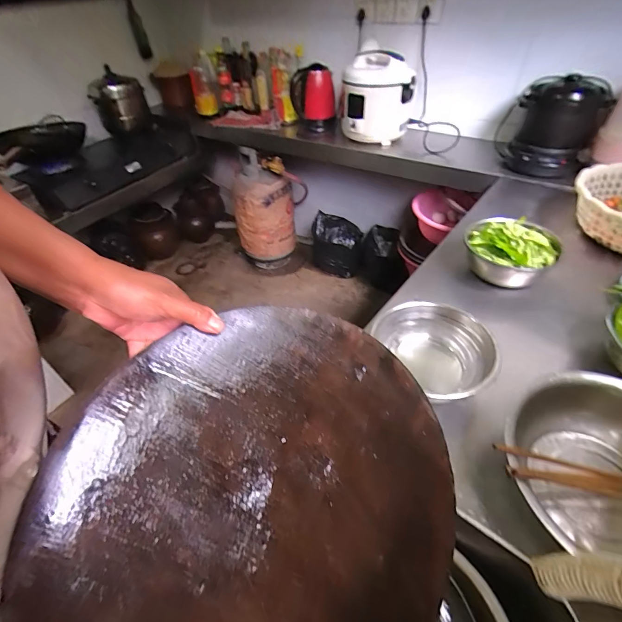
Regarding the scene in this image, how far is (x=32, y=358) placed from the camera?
270 mm

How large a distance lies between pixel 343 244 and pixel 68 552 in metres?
1.590

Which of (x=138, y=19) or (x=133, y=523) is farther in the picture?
(x=138, y=19)

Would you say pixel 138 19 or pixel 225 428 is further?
pixel 138 19

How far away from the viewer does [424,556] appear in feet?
1.270

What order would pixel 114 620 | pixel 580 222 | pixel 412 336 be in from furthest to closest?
pixel 580 222
pixel 412 336
pixel 114 620

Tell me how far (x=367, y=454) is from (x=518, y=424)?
0.242 m

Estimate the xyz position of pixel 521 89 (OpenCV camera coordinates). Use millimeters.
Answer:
(726, -764, 1211)

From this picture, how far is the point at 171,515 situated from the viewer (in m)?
0.306

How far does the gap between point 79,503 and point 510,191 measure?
1268 mm

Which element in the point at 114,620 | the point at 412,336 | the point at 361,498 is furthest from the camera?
the point at 412,336

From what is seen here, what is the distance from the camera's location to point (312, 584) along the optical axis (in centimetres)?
34.3

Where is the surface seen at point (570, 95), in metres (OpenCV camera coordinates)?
(0.777, -0.645, 1.051)

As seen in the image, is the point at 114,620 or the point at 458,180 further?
the point at 458,180

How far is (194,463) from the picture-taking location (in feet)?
1.051

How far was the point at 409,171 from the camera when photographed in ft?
4.149

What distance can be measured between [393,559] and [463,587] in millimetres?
175

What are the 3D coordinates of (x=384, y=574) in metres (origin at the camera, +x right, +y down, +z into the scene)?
(0.076, 0.273, 0.365)

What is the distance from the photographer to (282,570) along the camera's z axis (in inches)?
13.17

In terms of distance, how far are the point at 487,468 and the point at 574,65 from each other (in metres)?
1.307

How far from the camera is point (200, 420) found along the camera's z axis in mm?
329

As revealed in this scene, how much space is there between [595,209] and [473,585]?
0.837 m

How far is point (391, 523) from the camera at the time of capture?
38.2cm
